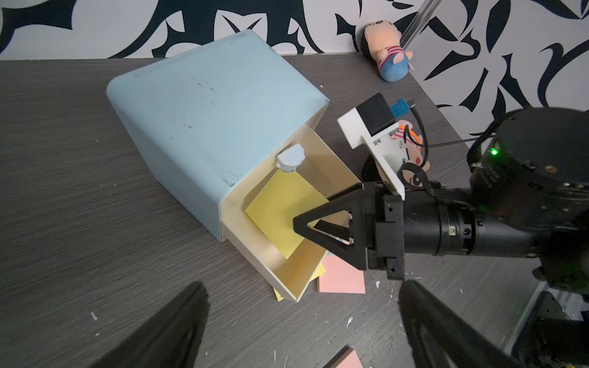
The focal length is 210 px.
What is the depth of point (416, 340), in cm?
8.6
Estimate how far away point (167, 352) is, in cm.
7.4
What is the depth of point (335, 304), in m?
0.305
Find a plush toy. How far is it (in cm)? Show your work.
Position in the image: (381, 37)
Endpoints: (367, 25), (406, 74)
Apparent span = sqrt((406 - 367)^2 + (74 - 25)^2) = 63 px
True span: about 17.2 cm
Depth = focal length * true span / apparent span = 210 * 17.2 / 63 = 57.3 cm
